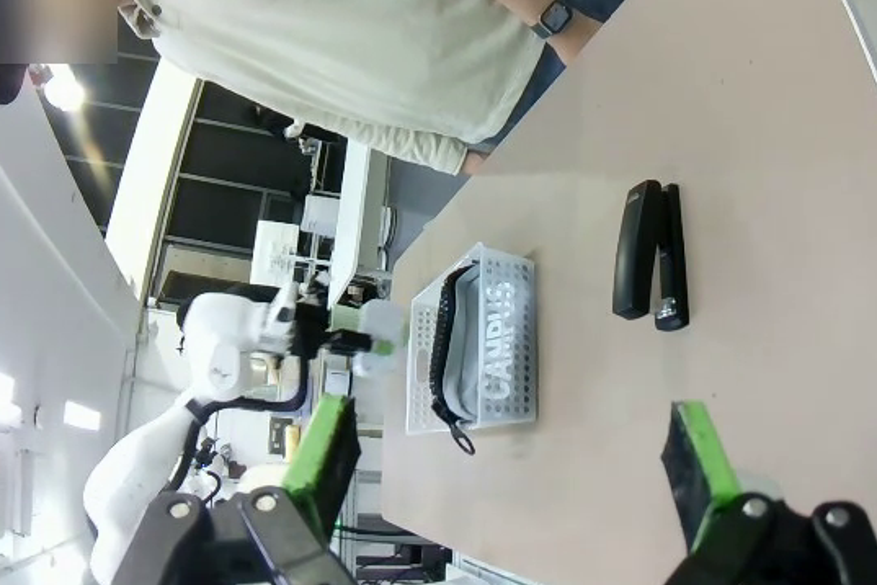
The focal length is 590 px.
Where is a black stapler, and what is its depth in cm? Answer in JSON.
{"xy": [650, 227], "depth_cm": 44.9}
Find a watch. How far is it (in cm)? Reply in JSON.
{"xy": [557, 15], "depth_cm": 72.3}
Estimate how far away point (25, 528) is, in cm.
230.5
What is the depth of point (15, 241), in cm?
256.1
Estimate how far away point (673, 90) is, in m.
0.499
